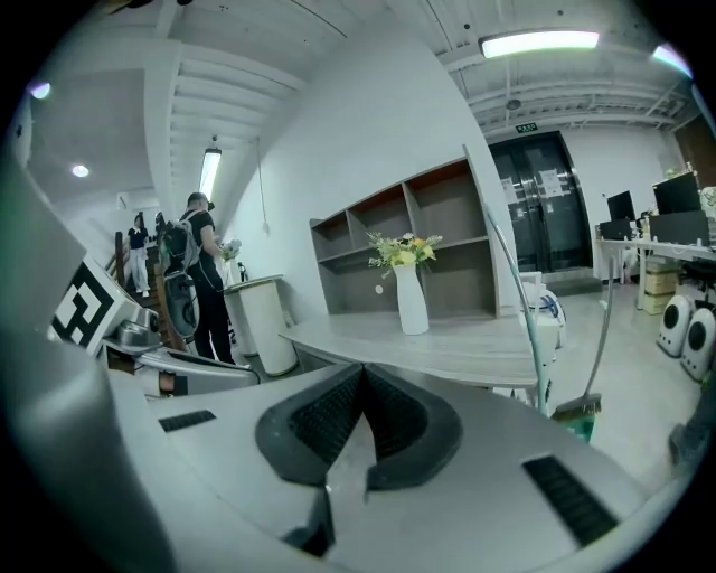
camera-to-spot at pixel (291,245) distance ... 143.1 cm
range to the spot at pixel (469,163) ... 43.3 cm
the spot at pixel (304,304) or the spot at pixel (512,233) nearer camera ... the spot at pixel (512,233)
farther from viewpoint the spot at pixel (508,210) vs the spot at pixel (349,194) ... the spot at pixel (349,194)
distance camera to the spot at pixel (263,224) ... 176.9 cm
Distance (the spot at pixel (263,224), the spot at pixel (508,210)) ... 216.2 cm
